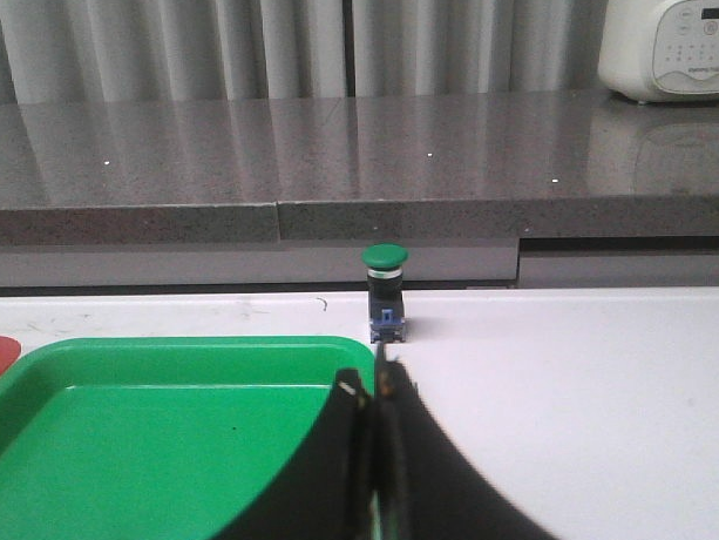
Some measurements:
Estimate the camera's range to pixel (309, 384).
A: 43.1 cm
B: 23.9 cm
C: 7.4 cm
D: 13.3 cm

A: 43.1 cm

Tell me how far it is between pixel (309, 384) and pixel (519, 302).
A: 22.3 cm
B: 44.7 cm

A: 22.3 cm

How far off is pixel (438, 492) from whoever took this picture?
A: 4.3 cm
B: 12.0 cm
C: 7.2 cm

C: 7.2 cm

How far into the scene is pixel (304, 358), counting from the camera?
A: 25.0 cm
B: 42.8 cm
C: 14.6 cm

B: 42.8 cm

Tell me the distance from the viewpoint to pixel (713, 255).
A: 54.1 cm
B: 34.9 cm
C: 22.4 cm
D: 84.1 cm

A: 54.1 cm

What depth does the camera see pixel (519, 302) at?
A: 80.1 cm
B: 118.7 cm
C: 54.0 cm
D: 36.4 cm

C: 54.0 cm

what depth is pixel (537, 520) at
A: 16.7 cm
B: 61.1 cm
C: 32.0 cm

C: 32.0 cm

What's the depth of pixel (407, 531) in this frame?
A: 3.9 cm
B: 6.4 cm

B: 6.4 cm

